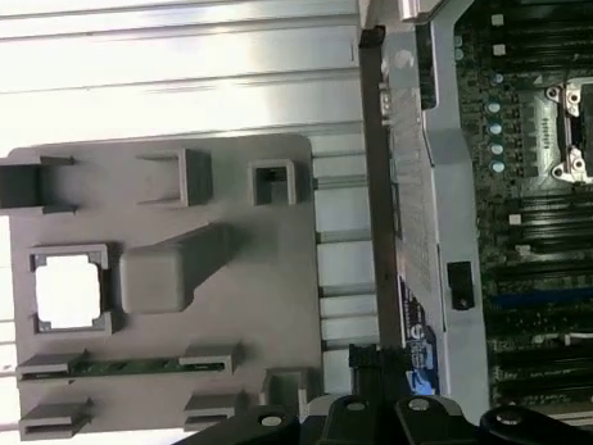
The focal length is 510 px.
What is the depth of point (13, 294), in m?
0.36
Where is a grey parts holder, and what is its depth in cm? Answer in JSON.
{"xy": [234, 298], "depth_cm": 36.6}
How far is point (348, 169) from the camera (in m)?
0.37
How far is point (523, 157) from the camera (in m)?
0.36
